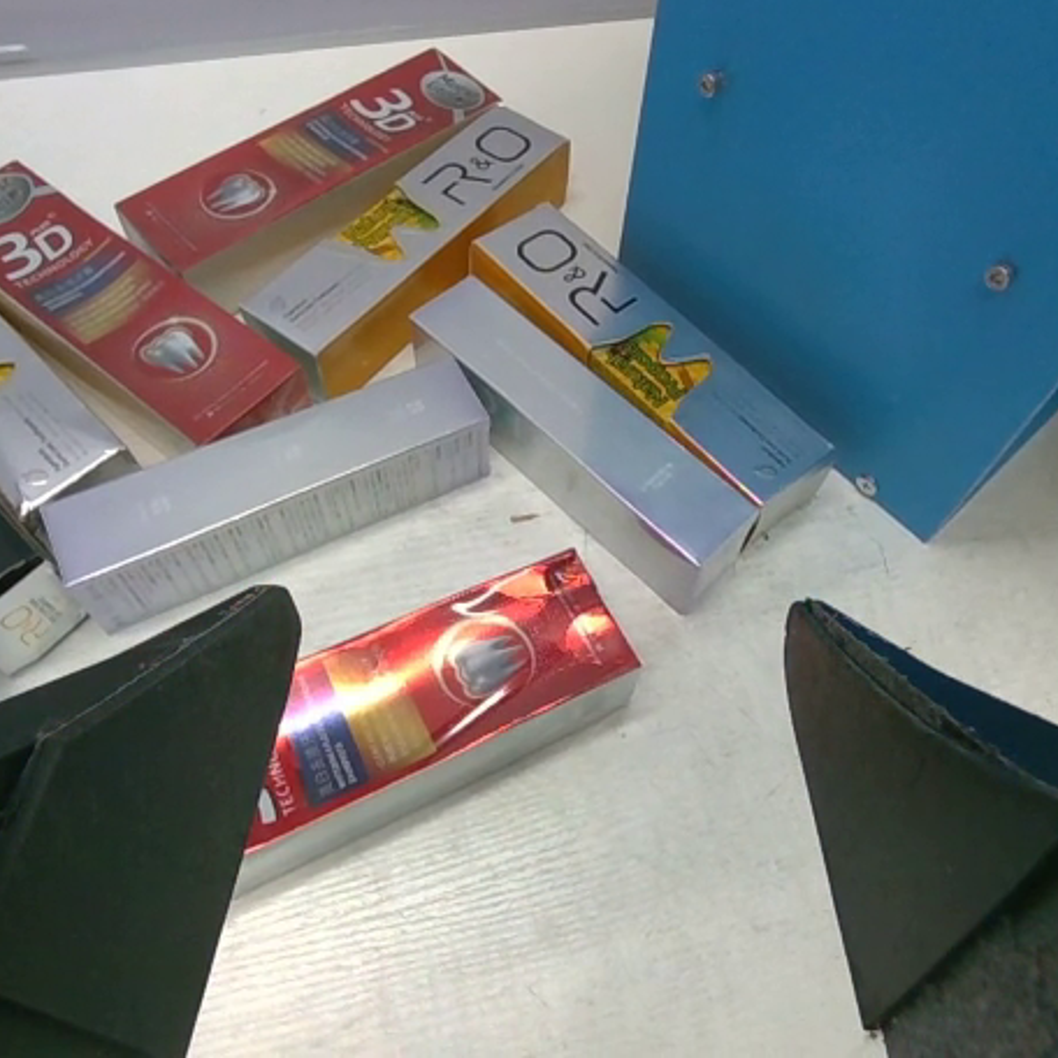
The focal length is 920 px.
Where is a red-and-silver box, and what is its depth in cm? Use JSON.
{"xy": [441, 697], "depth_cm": 31.1}
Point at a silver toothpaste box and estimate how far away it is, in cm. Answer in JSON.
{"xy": [648, 499], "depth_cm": 35.4}
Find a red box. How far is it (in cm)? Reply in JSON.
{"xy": [96, 302], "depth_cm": 39.2}
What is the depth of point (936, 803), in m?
0.09
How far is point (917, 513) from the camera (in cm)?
39.4
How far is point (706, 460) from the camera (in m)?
0.37
